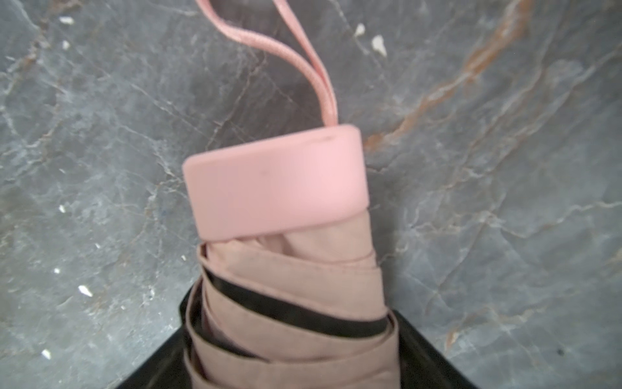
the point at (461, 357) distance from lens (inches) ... 3.7
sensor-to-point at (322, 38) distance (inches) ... 2.8
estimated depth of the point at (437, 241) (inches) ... 3.2
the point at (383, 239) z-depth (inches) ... 3.2
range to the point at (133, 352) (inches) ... 4.4
